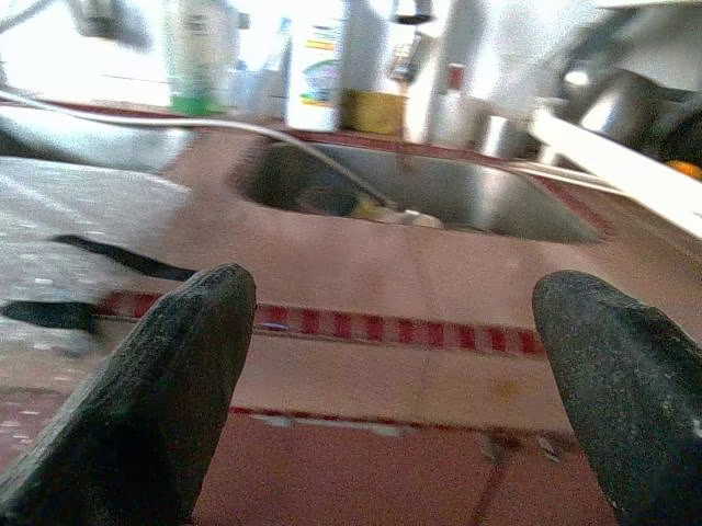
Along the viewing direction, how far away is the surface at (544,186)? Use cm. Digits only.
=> 61
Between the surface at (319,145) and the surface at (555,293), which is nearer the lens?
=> surface at (555,293)
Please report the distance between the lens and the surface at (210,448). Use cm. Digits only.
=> 8
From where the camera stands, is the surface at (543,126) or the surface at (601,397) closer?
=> surface at (601,397)
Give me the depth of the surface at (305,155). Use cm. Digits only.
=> 65
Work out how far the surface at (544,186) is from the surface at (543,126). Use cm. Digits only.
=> 10
